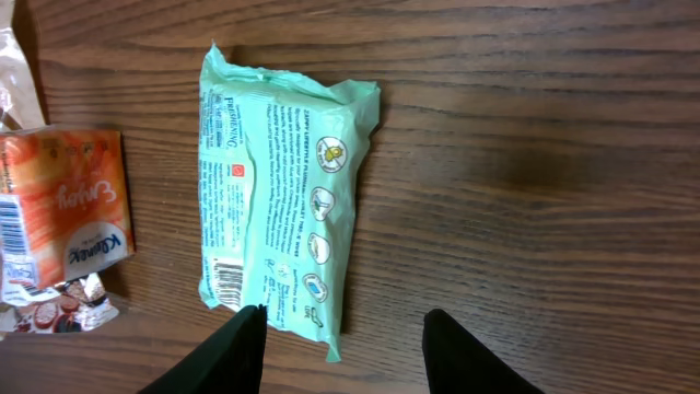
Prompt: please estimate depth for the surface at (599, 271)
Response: About 12.6 centimeters.

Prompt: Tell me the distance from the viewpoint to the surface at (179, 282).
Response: I'd say 20.7 centimeters.

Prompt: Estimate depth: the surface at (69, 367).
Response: Somewhere near 27.4 centimeters.

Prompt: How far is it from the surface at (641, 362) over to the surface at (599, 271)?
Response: Roughly 3.7 centimeters in a straight line.

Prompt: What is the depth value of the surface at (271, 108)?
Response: That's 12.8 centimeters.

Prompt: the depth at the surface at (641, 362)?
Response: Somewhere near 12.7 centimeters.

